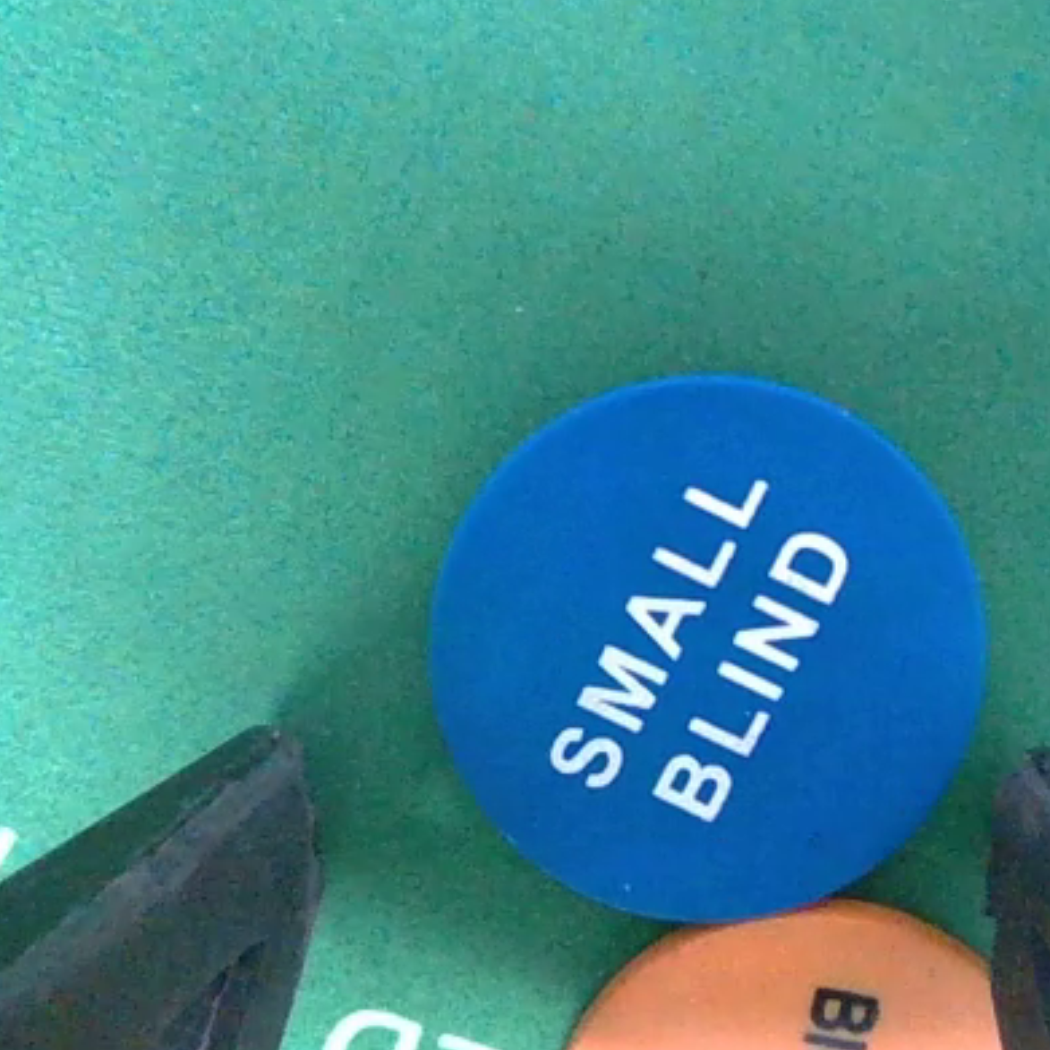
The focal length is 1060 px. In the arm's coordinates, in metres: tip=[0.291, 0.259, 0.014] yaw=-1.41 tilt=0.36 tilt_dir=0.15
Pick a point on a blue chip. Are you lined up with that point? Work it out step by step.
Blue chip: pixel (710, 656)
Spot straight below the gripper: (660, 800)
Gap right in the image ≈ 0.005 m
Gap up in the image ≈ 0.015 m
Image right, in the arm's axes = (cos(yaw), sin(yaw)) = (cos(-1.41), sin(-1.41)) = (0.160, -0.987)
Image up, in the arm's axes = (-sin(yaw), cos(yaw)) = (0.987, 0.160)
Move = gap right × image right + gap up × image up = 0.005 × (0.160, -0.987) + 0.015 × (0.987, 0.160) = (0.016, -0.003) m
New position = tip + move = (0.291, 0.259) + (0.016, -0.003) = (0.307, 0.256) m
Length of the move = √(0.016² + (-0.003)²) = 0.016 m
Lined up (within 0.02 m)? 0.016 < 0.02, so yes
